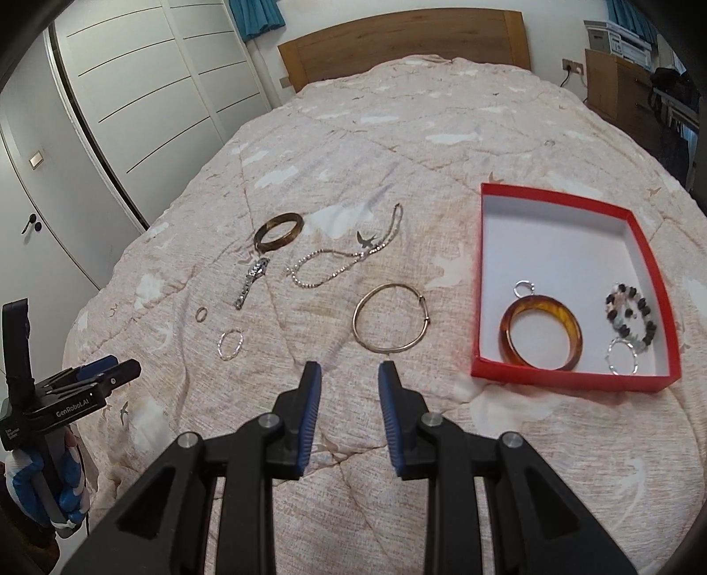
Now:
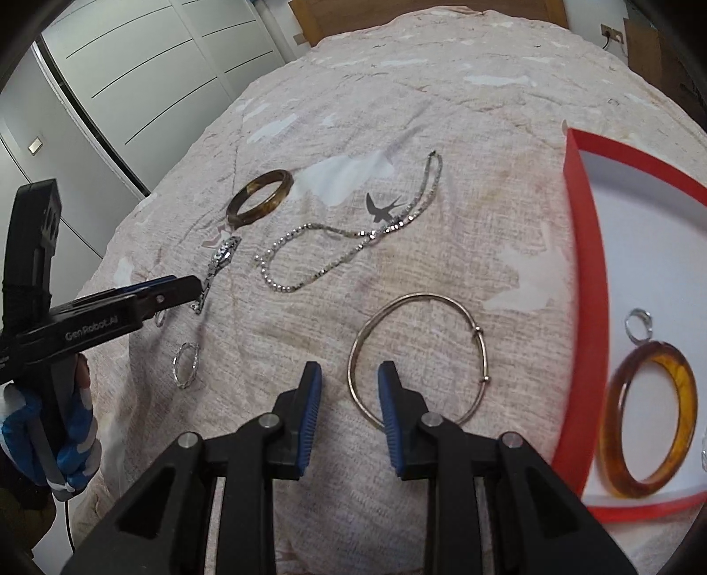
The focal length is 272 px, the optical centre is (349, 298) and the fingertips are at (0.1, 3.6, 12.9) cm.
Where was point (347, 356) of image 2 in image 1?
[351, 318]
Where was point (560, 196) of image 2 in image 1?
[475, 225]
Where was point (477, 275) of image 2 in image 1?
[420, 272]
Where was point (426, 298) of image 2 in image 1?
[393, 285]
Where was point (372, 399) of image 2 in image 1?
[367, 337]
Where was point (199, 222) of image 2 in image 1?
[230, 247]
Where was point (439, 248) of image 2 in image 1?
[399, 260]
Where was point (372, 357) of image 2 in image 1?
[365, 316]
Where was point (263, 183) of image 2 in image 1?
[279, 221]
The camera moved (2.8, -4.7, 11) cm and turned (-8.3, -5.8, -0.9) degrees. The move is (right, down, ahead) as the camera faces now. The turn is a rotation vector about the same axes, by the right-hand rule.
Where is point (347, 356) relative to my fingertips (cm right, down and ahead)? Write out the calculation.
Same point in image 1: (351, 318)
Lens distortion: small
With the camera's turn undone = (351, 318) rotated by (8.3, 5.8, 0.9) degrees = (379, 279)
Parallax in y = 279 - 356 = -77 px
Pixels from centre = 279 - 298 = -19 px
Depth = (focal length * move down - pixels from centre * move ahead) / parallax = (272 * (-4.7) - (-19) * 11) / (-77) = (-1278.4 - (-209)) / (-77) = -1069.4 / (-77) = 13.9 cm
Right of the camera = (x - centre x) * depth / focal length = (347 - 349) * 13.9 / 272 = -0.1 cm
Down from the camera = (y - centre y) * depth / focal length = (356 - 298) * 13.9 / 272 = 3.0 cm
Offset = (right, down, depth) - fingertips = (-0.1, 3.0, 13.9) - (0.1, 3.6, 12.9) = (-0.2, -0.6, 1.0) cm
Between the fingers? maybe
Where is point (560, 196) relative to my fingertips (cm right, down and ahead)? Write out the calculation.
Same point in image 1: (475, 225)
Lens distortion: too large to triangulate
Depth: about 12.6 cm
Right of the camera: about 13.5 cm
Down from the camera: about -6.5 cm
Offset = (right, down, depth) - fingertips = (13.5, -6.5, 12.6) - (0.1, 3.6, 12.9) = (13.4, -10.1, -0.3) cm
Between the fingers? no
